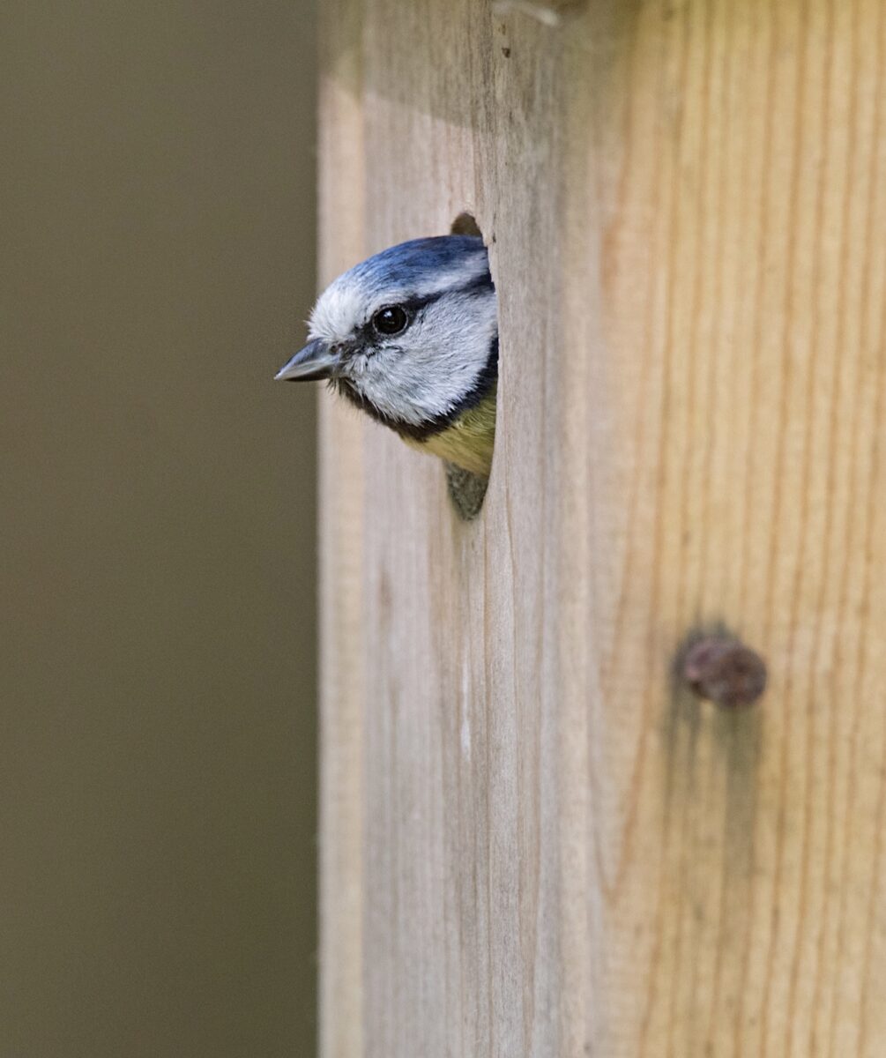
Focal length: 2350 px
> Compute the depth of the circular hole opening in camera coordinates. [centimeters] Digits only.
21.4
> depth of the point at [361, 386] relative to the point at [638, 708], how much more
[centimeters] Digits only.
7.2
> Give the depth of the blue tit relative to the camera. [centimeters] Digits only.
23.0
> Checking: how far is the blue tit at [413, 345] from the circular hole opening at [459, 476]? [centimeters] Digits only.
2.1
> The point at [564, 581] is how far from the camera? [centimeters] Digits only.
16.2
